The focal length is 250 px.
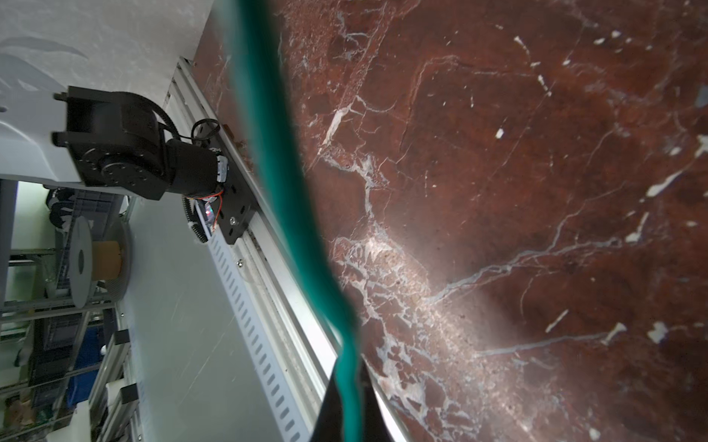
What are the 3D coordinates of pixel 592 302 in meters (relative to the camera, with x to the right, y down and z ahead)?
(0.121, 0.039, 0.133)

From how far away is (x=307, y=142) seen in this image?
0.265 metres

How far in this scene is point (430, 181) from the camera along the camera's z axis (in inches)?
7.33

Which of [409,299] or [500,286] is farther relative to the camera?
[409,299]

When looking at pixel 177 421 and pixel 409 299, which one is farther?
pixel 177 421

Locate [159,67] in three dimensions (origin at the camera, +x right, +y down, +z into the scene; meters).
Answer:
(-0.387, -0.287, 0.495)

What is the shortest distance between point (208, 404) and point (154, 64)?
22.64 inches

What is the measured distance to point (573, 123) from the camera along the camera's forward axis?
143mm

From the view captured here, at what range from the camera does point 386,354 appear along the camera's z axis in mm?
195

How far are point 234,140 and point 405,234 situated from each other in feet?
0.942

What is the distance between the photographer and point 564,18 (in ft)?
0.489

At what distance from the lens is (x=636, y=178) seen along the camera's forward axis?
12.8 cm

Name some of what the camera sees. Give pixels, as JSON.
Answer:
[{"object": "cable", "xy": [283, 190]}]

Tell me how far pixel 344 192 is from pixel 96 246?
2.260 ft

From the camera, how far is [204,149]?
0.330 meters

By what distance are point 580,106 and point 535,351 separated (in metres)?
0.128

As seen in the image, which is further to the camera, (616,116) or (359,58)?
(359,58)

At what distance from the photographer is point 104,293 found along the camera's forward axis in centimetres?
64.7
